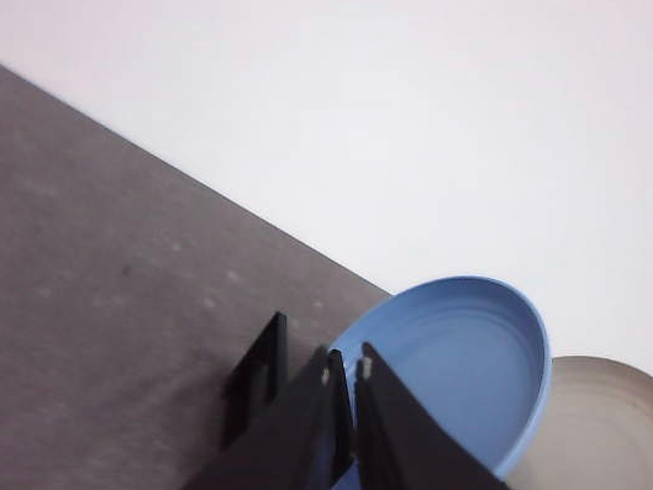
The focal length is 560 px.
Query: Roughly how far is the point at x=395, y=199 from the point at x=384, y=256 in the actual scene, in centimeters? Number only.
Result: 8.5
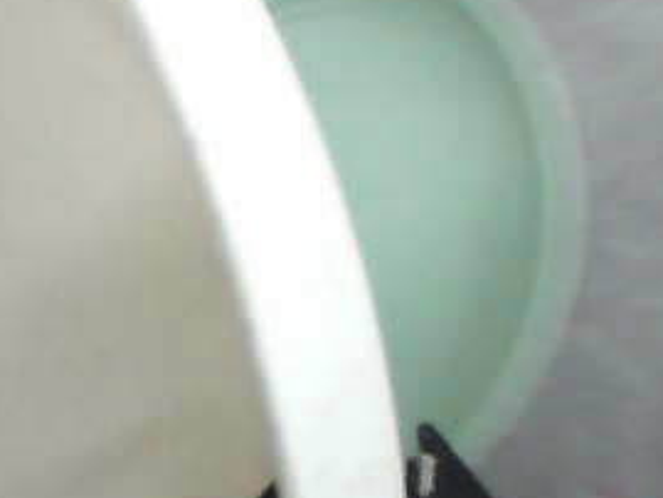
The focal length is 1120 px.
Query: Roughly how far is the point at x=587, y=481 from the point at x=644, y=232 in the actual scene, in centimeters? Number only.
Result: 16.4
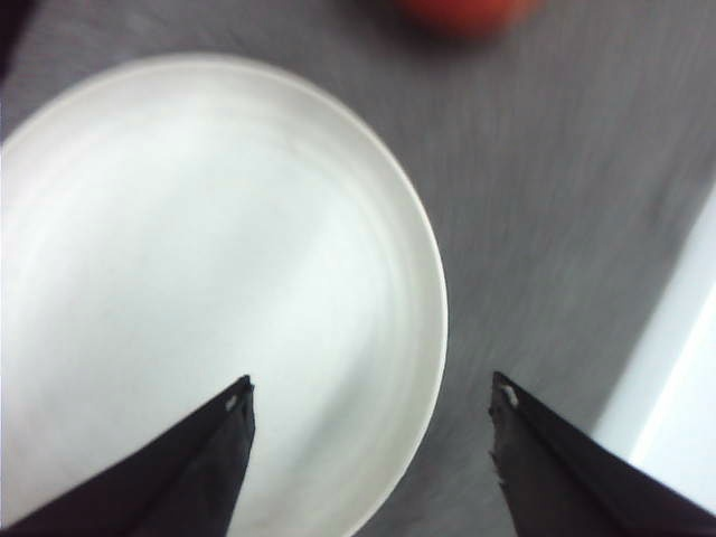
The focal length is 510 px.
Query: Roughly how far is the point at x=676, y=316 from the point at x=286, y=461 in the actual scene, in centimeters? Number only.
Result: 17.0
